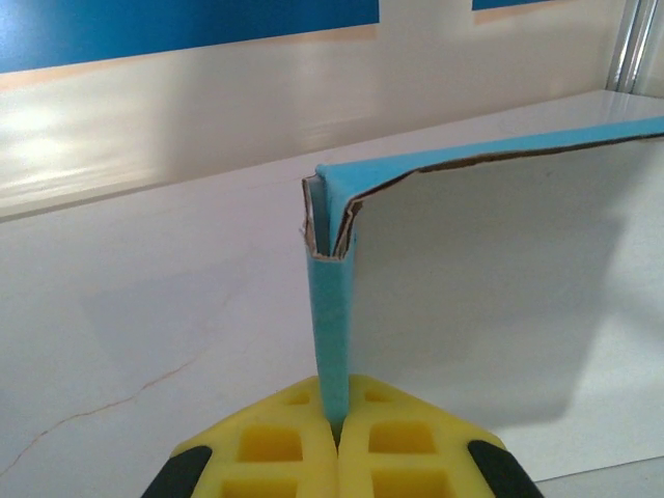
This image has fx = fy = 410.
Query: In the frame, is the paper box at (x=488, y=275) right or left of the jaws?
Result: Right
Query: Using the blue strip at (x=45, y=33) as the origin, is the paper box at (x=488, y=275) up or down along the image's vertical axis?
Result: Down
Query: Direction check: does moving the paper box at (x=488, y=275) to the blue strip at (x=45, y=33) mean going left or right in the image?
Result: Left
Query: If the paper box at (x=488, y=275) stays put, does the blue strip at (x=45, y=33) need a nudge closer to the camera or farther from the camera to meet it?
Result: Closer
